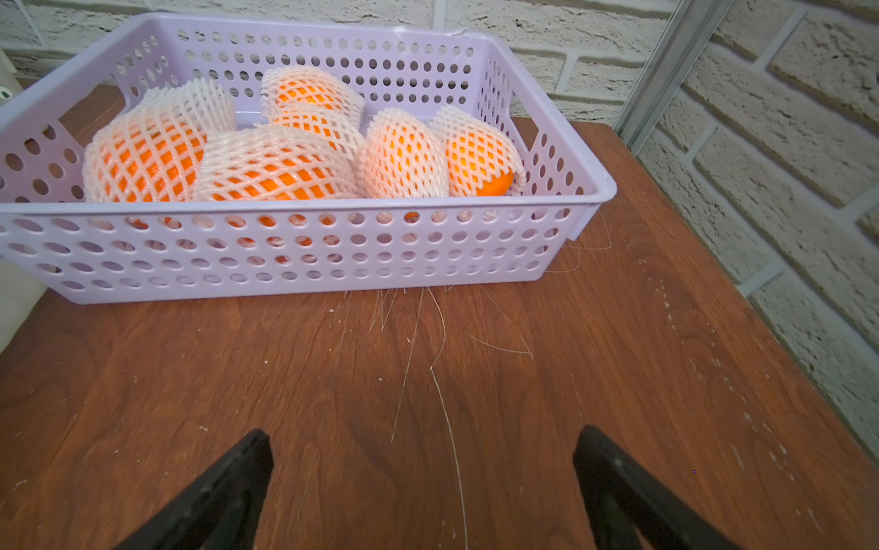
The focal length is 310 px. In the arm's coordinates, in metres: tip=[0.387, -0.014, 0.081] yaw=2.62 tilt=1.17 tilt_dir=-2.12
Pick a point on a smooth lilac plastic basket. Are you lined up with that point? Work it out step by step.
Smooth lilac plastic basket: pixel (89, 249)
Spot straight below the gripper: (417, 483)
Error right in the picture ≈ -0.170 m
Error up in the picture ≈ 0.085 m
Picture right, in the arm's axes = (cos(yaw), sin(yaw)) = (cos(2.62), sin(2.62)) = (-0.867, 0.498)
Picture up, in the arm's axes = (-sin(yaw), cos(yaw)) = (-0.498, -0.867)
Move = error right × picture right + error up × picture up = -0.170 × (-0.867, 0.498) + 0.085 × (-0.498, -0.867) = (0.105, -0.158) m
New position = tip + move = (0.387, -0.014) + (0.105, -0.158) = (0.492, -0.172) m
Length of the move = √(0.105² + (-0.158)²) = 0.190 m
Lined up (within 0.02 m)? 0.190 ≥ 0.02, so no
